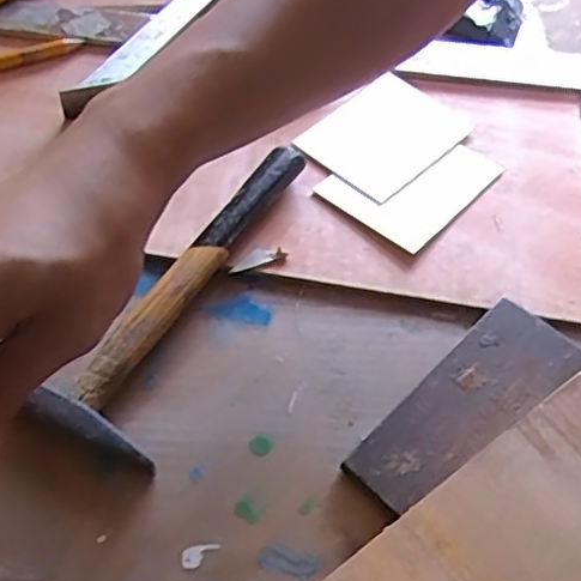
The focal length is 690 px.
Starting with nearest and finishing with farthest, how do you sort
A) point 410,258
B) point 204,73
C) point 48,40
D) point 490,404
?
point 204,73 → point 490,404 → point 410,258 → point 48,40

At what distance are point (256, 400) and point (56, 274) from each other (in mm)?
138

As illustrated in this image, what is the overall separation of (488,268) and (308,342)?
0.11 meters

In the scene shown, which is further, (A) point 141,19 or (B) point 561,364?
(A) point 141,19

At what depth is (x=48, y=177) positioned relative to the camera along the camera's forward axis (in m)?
0.23

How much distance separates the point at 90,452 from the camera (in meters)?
0.29

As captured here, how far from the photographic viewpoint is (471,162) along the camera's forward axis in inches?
17.07

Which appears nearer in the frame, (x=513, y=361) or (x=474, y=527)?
(x=474, y=527)

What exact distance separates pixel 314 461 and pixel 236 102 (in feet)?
0.52

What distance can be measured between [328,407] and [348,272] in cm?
8.1

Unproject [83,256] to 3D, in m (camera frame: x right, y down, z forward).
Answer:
(-0.067, -0.011, 0.222)

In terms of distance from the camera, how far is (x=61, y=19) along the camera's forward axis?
47.1cm

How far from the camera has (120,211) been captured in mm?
236

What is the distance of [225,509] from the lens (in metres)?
0.29

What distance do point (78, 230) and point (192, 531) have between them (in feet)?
0.46

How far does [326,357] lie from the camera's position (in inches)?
13.60

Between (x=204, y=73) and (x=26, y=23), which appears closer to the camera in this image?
(x=204, y=73)

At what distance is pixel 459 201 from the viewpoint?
410mm

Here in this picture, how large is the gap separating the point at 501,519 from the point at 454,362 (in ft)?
0.27

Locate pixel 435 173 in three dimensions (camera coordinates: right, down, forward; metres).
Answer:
(0.086, -0.070, 0.424)

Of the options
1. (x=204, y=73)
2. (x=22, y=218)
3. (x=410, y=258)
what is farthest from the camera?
(x=410, y=258)

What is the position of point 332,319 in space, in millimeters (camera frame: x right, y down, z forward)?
(21, 15, 359)

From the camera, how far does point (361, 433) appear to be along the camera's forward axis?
12.65 inches
